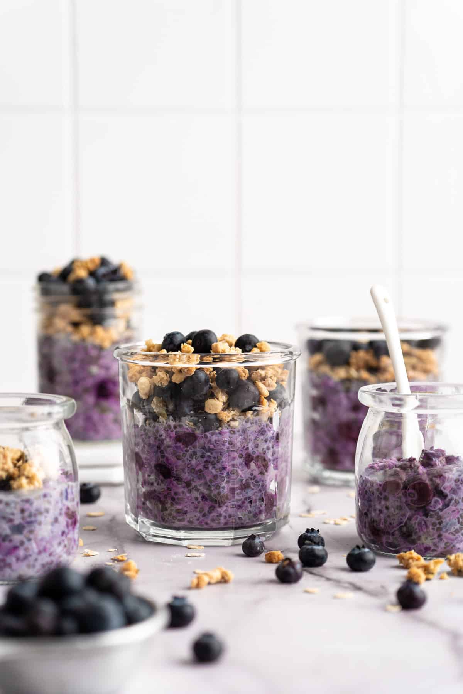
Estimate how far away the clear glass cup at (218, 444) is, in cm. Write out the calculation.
Edge pixels: (211, 352), (211, 545)
Actual size parallel to the image plane ≈ 9.4 cm
Size in the image = 545 − 352 = 193 px
Focal length ≈ 1970 px
Distance from the camera = focal length × actual size ÷ size in the image = 1970 × 9.4 ÷ 193 = 95.9 cm
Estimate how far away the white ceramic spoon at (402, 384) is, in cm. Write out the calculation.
Edge pixels: (381, 288), (414, 457)
Actual size parallel to the image plane ≈ 8.8 cm
Size in the image = √((414 − 381)² + (457 − 288)²) = 172 px
Distance from the camera = focal length × actual size ÷ size in the image = 1970 × 8.8 ÷ 172 = 100.8 cm
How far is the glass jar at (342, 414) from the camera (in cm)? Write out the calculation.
Edge pixels: (353, 319), (353, 484)
Actual size parallel to the image plane ≈ 9.2 cm
Size in the image = 484 − 319 = 165 px
Distance from the camera = focal length × actual size ÷ size in the image = 1970 × 9.2 ÷ 165 = 109.8 cm
